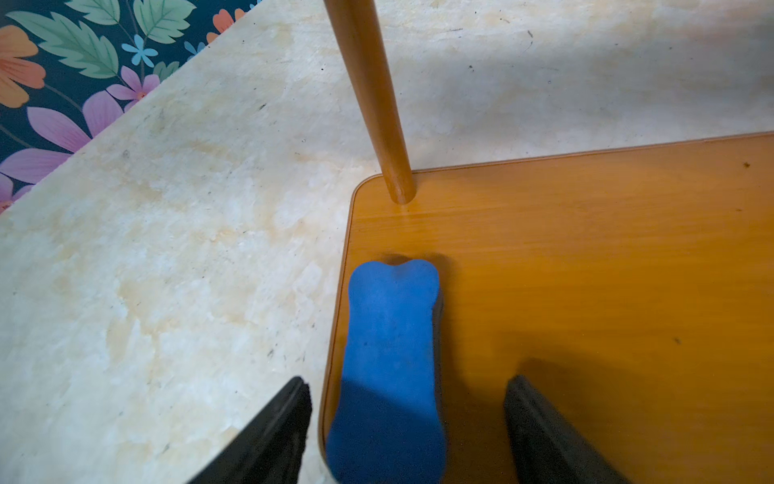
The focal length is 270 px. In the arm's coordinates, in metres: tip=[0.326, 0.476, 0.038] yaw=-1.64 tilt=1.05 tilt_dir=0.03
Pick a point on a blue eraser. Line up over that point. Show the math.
Blue eraser: at (385, 444)
Going straight down, the gripper lands at: (400, 390)
Gap right in the image ~ -0.003 m
Gap up in the image ~ -0.014 m
Image right, in the arm's axes = (cos(yaw), sin(yaw)) = (cos(-1.64), sin(-1.64)) = (-0.069, -0.998)
Image up, in the arm's axes = (-sin(yaw), cos(yaw)) = (0.998, -0.069)
Move = gap right * image right + gap up * image up = -0.003 * (-0.069, -0.998) + (-0.014) * (0.998, -0.069) = (-0.014, 0.004) m
Target = tip + move = (0.326, 0.476) + (-0.014, 0.004) = (0.312, 0.480) m
Distance to move = sqrt((-0.014)**2 + 0.004**2) = 0.015 m
Already lined up (within 0.02 m)? 0.015 < 0.02, so yes
